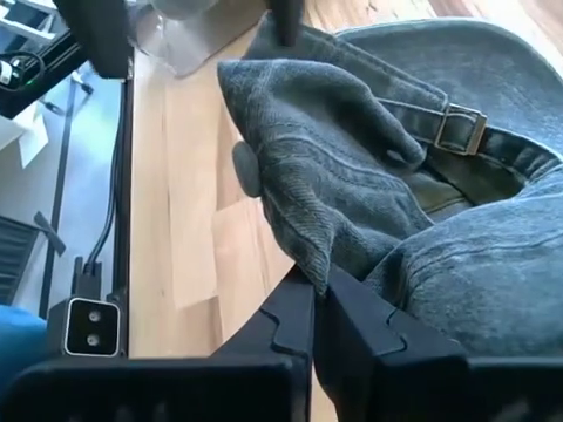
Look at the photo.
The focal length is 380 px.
**Question:** Check whether the distance from the camera to the buckled strap seen at column 465, row 123 is below 200 millimetres. Answer yes or no.
**Answer:** yes

**Question:** What's the camera depth reading for the surface at column 406, row 305? Tell me briefly.
**Answer:** I'd estimate 112 millimetres.

**Question:** Estimate the distance between the camera and the surface at column 346, row 325. Tell me briefly.
**Answer:** 72 millimetres from the camera.

**Question:** Estimate depth: the surface at column 41, row 201. Tell me briefly.
**Answer:** 2230 millimetres or so.

